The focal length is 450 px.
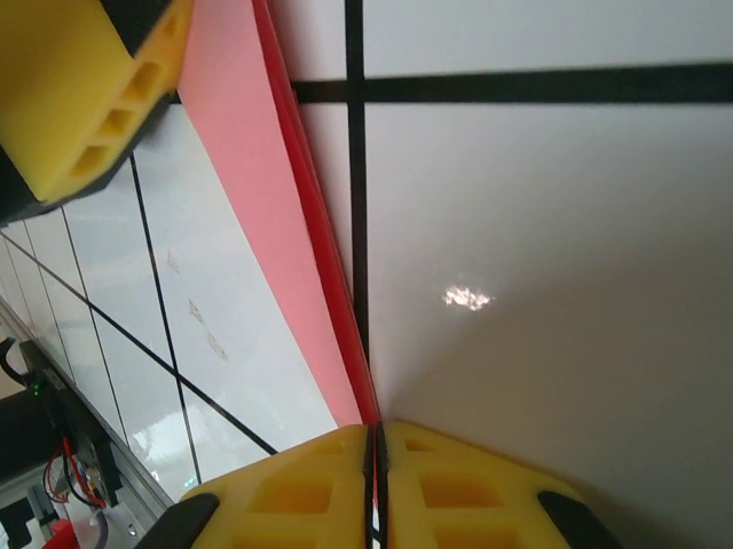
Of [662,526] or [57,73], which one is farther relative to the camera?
[57,73]

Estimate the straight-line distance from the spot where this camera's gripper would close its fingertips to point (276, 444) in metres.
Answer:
0.052

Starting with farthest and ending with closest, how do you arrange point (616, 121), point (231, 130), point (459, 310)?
point (231, 130)
point (459, 310)
point (616, 121)

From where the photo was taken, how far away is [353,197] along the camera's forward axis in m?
0.082

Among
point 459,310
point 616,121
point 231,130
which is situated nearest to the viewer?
point 616,121

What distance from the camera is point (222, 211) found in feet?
0.376

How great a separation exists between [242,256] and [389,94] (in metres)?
0.061

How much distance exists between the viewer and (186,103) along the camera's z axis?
0.106 meters

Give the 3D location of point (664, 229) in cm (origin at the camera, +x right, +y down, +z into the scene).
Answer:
(3.3, -0.6, 5.0)

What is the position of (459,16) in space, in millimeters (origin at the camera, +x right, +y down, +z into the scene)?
(12, -34, 59)

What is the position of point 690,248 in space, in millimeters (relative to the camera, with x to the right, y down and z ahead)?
(35, -3, 49)

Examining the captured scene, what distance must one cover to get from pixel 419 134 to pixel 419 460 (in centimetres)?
5.1

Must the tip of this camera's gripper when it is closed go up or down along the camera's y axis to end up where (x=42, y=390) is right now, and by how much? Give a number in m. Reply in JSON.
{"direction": "down", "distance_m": 0.057}

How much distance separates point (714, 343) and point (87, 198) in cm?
21.1

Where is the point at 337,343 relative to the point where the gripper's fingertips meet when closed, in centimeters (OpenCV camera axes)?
(-0.8, -2.1, 0.1)

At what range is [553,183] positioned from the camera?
57mm

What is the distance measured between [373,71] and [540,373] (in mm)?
53

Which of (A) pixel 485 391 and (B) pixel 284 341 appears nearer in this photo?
(A) pixel 485 391

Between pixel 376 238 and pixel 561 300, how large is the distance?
0.033 m

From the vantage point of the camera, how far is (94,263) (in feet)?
0.685

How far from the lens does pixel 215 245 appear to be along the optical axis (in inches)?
4.82

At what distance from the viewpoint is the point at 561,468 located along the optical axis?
6.9cm

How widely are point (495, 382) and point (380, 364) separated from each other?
0.025 meters

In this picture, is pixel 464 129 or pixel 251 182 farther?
pixel 251 182

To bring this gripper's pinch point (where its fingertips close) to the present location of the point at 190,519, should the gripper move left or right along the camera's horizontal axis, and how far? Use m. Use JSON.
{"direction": "left", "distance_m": 0.025}

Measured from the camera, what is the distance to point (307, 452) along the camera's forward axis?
0.076 m

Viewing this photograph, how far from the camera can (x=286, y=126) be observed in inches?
3.29
